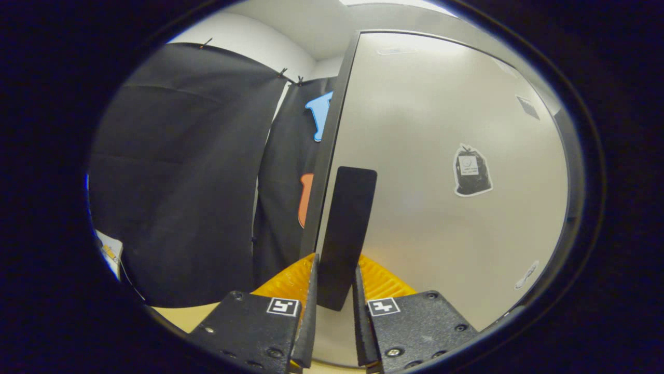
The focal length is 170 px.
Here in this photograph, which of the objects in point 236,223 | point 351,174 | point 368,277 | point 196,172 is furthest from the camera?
point 236,223

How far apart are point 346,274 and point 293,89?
88.8cm

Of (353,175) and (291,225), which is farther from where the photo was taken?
(291,225)

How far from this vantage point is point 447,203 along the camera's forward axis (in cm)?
11.6

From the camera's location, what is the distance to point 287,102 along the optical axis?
67.8cm

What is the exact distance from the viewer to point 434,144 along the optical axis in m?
0.123

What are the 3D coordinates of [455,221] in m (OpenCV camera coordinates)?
(0.105, 0.029, 0.111)

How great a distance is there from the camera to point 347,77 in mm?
163

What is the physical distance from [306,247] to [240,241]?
1.850 feet

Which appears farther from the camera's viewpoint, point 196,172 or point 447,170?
point 196,172

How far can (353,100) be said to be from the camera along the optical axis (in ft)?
0.518

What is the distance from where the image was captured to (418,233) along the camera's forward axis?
0.408 feet

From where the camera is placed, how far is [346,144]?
0.516ft

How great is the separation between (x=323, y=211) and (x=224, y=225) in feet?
1.812

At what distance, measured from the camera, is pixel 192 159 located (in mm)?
404

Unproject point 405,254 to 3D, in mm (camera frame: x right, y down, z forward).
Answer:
(64, 63, 126)

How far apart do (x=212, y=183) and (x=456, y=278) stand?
67.7 centimetres

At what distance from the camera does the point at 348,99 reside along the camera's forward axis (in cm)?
16.0

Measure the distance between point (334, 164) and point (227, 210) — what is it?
0.557 m

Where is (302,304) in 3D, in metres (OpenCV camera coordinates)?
(-0.015, 0.065, 0.065)

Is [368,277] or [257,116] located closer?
[368,277]

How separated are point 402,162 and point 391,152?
14 mm

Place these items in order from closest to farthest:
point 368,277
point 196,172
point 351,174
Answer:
point 368,277, point 351,174, point 196,172
